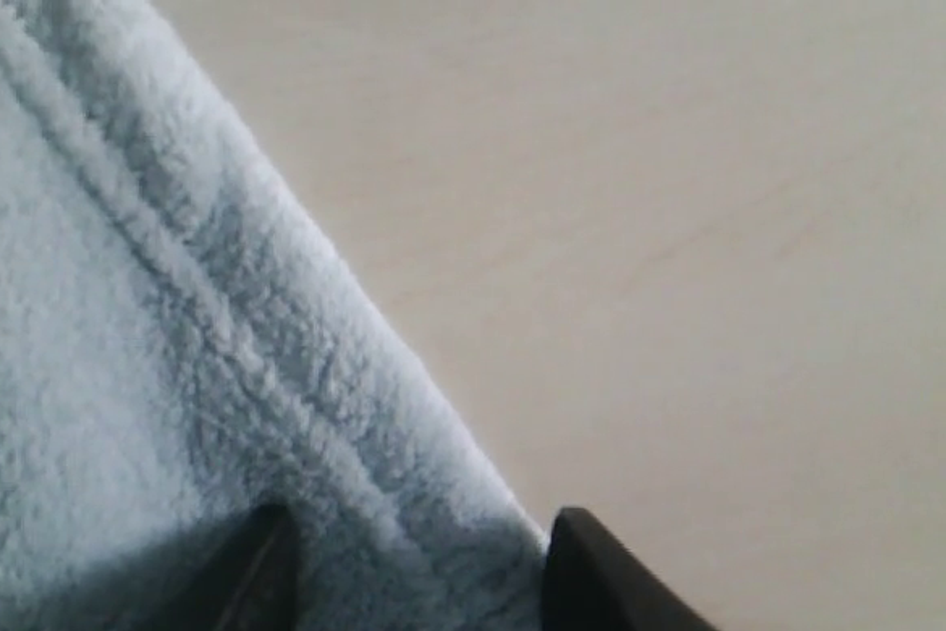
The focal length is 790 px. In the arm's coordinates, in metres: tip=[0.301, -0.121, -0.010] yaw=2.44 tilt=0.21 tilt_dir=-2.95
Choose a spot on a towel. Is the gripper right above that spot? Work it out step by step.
Towel: pixel (149, 355)
Going straight down, the gripper lands at: (420, 565)
Gap right in the picture: about -0.038 m
Gap up in the picture: about 0.033 m
Picture right, in the arm's axes = (cos(yaw), sin(yaw)) = (cos(2.44), sin(2.44)) = (-0.764, 0.645)
Picture up, in the arm's axes = (-sin(yaw), cos(yaw)) = (-0.645, -0.764)
Move = gap right * picture right + gap up * picture up = -0.038 * (-0.764, 0.645) + 0.033 * (-0.645, -0.764) = (0.008, -0.050) m
Goal = tip + move = (0.301, -0.121) + (0.008, -0.050) = (0.309, -0.171) m
Distance to move = sqrt(0.008^2 + (-0.050)^2) = 0.051 m
Lined up (within 0.02 m)? 0.051 >= 0.02, so no
